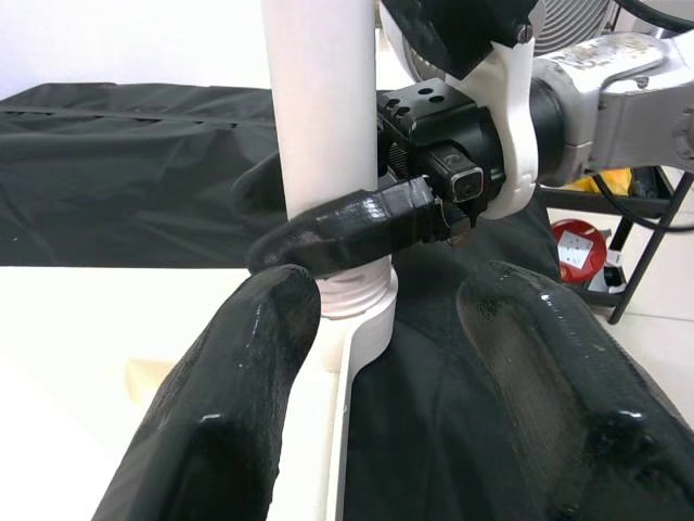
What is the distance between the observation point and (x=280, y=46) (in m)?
0.151

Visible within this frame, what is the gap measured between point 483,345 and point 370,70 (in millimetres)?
109

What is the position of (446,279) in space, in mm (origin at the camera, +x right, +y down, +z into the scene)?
(56, 12, 257)

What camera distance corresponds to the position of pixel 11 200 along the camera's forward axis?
345mm

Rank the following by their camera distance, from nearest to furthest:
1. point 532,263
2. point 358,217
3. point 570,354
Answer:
point 570,354 < point 358,217 < point 532,263

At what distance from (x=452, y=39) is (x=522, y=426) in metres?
0.124

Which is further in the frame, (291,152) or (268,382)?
(291,152)

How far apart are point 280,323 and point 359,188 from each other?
0.338 feet

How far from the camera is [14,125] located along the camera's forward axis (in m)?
0.456

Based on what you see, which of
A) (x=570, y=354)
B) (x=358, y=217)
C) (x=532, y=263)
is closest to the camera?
(x=570, y=354)

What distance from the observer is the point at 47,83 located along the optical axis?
0.536m

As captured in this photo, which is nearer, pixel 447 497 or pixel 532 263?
pixel 447 497

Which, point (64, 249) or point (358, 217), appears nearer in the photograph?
point (358, 217)

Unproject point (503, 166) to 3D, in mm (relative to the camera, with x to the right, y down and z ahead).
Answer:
(61, -37, 176)

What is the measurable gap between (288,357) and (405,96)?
0.466ft

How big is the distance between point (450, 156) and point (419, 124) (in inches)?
0.70

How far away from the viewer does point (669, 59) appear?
18.2 cm

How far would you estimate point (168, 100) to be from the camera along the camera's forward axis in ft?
1.638

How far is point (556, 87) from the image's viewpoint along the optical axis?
18.1cm

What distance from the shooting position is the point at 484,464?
0.572 feet

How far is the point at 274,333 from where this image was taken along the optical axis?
73 millimetres

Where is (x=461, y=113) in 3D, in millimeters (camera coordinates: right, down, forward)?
(43, -57, 171)
